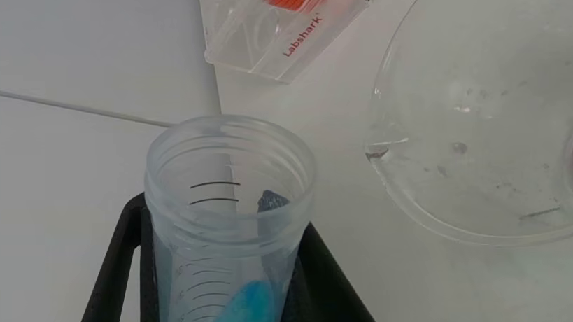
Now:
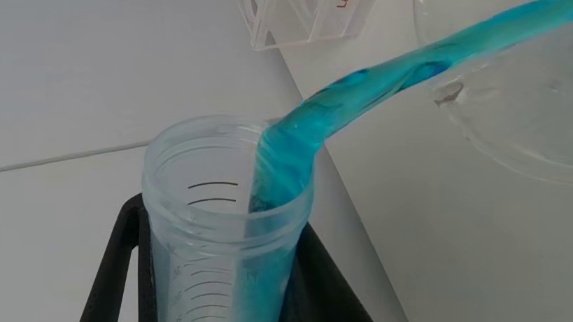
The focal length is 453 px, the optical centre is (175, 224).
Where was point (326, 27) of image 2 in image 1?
[267, 66]
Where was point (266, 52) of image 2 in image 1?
[202, 67]
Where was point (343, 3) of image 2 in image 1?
[289, 52]
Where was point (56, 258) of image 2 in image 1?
out of view
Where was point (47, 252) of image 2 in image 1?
out of view
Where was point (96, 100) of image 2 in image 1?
[31, 47]
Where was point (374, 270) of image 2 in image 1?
hidden
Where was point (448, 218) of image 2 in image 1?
hidden
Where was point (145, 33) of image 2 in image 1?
[98, 2]
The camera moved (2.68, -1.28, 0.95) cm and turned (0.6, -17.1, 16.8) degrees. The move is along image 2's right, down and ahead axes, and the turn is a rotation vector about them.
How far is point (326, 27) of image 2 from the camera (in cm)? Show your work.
In image 1: (267, 66)
Lens distortion: small
Corrected for the turn = (267, 66) rotated by (-0.6, 17.1, -16.8) degrees = (362, 14)
Parallax in x = 362 - 326 = 36 px
Pixels from centre = 362 - 175 = 187 px
Depth = (focal length * move right - pixels from centre * move ahead) / parallax = (453 * 2.68 - 187 * 0.95) / 36 = (1214.04 - 177.65) / 36 = 1036.39 / 36 = 28.8 cm
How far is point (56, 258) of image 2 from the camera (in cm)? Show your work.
In image 1: out of view, so can't triangulate
Depth: about 33.5 cm
